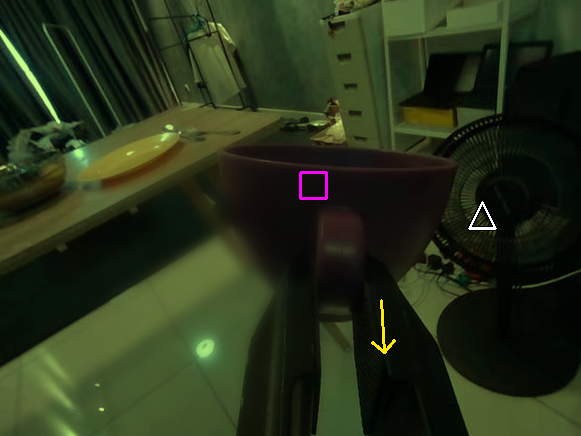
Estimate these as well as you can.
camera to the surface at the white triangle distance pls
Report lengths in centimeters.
73.9 cm
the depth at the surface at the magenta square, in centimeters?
10.1 cm
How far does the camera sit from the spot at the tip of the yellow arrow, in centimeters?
6.8 cm
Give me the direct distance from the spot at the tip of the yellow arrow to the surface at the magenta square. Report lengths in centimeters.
4.8 cm
